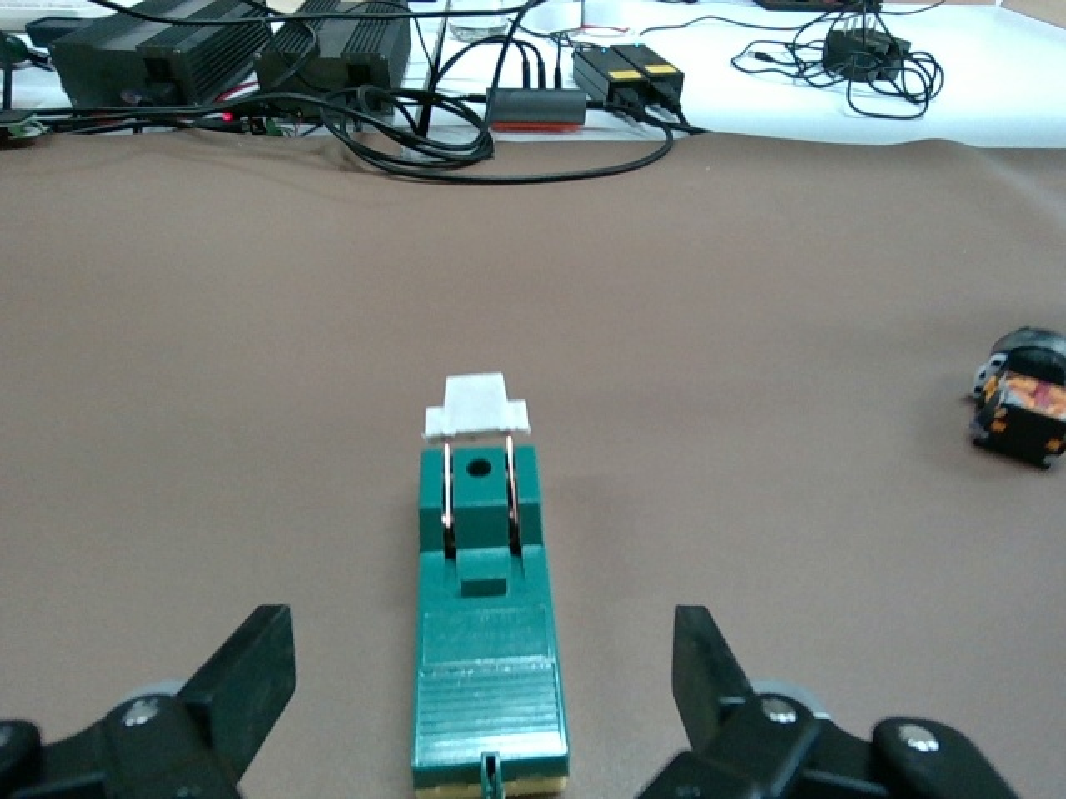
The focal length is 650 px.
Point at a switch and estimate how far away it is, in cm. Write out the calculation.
Pixel: (488, 633)
Opposite edges: (418, 585), (550, 585)
Apparent size = 550 − 418 = 132 px
Real size ≈ 4.2 cm
Depth = focal length × real size / apparent size = 650 × 4.2 / 132 = 20.7 cm
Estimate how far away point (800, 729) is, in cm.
10.1
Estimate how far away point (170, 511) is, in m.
0.263
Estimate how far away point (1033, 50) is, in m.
0.866
